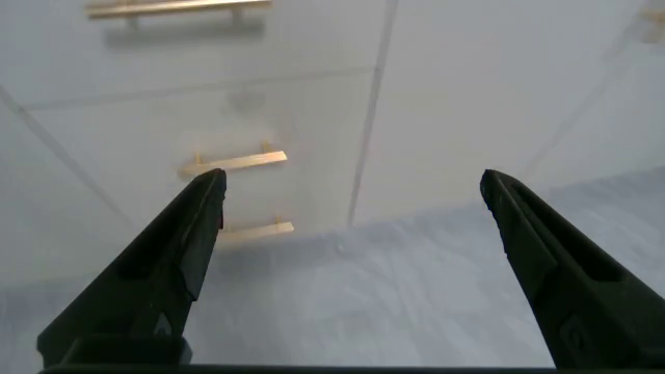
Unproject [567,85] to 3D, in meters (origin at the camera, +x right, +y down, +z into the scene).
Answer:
(0.433, -0.181, 0.621)

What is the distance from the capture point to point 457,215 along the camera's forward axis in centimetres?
94.5

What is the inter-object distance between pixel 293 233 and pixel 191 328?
1.047 feet

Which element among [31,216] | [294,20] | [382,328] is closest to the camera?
[294,20]

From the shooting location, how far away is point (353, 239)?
902 mm

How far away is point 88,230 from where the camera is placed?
1.993ft

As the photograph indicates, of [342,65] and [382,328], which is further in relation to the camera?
[382,328]

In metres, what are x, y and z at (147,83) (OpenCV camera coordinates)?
(-0.217, -0.119, 0.399)

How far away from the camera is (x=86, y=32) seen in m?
0.34

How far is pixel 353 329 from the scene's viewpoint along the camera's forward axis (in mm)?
795

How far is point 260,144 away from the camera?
0.54m

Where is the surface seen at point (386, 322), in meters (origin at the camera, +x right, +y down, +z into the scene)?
(0.129, 0.328, 0.805)

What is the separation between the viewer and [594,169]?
0.98 metres

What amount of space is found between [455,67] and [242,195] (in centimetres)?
42.7

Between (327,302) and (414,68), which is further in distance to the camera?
(327,302)

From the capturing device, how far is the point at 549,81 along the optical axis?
59.8cm

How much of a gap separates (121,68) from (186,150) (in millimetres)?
153

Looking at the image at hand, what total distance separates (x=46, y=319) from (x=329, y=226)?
0.70 m

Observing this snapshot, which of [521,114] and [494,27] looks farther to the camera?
[521,114]

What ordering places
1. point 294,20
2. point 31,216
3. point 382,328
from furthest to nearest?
1. point 382,328
2. point 31,216
3. point 294,20

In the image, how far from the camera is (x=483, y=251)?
893mm

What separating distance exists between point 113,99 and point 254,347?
1.969 feet

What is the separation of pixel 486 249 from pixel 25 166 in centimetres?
95.2
